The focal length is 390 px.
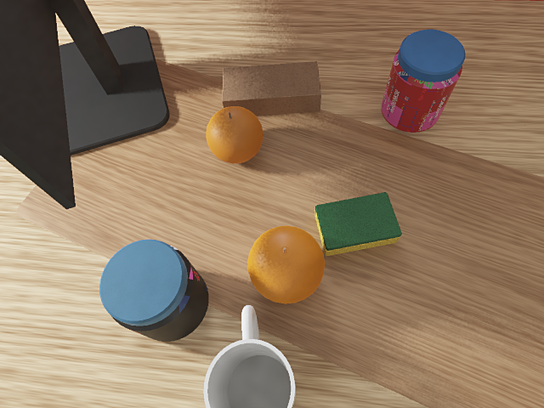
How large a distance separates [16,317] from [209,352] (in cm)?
22.6

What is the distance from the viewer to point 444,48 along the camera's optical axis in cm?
43.8

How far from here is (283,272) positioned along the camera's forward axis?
0.369 m

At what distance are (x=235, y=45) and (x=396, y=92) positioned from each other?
10.95 inches

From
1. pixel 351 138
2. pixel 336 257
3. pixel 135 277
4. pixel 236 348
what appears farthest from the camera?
pixel 351 138

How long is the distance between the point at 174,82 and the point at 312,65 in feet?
0.683

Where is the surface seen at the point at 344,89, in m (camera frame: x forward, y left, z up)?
(0.559, -0.105, 0.165)

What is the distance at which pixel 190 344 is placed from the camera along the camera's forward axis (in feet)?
1.357

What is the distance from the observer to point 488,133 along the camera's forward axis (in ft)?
1.675

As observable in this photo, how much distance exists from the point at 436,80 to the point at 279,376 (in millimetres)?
359

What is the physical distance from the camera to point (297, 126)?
0.533 meters

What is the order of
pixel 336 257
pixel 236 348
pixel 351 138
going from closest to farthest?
pixel 236 348 → pixel 336 257 → pixel 351 138

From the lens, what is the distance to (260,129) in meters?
0.479

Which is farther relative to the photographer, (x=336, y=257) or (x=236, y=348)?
(x=336, y=257)

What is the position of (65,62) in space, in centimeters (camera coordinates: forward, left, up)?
(60.4, 32.0, 22.0)

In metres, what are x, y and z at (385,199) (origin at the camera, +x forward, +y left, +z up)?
(0.447, -0.131, 0.005)

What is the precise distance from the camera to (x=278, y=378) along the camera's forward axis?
1.279 ft

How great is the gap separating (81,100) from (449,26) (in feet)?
1.865

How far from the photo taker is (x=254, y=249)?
1.285ft

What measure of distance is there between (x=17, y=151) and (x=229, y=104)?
0.979 feet

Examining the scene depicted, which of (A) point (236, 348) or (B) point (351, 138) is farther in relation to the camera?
(B) point (351, 138)

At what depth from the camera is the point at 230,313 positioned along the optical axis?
1.394 feet

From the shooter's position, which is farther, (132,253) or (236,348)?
(132,253)
